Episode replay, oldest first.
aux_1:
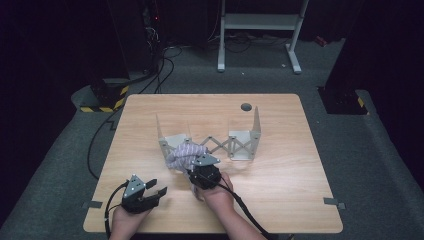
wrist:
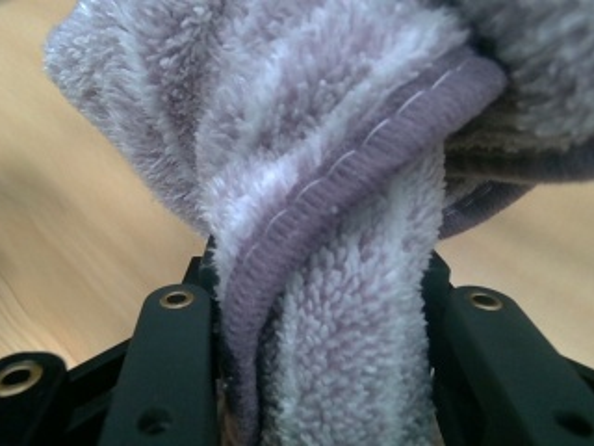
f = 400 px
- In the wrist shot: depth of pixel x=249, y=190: 2.7in
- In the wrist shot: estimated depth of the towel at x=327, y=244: 2.6in
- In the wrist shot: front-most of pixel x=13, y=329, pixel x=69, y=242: pixel x=13, y=329
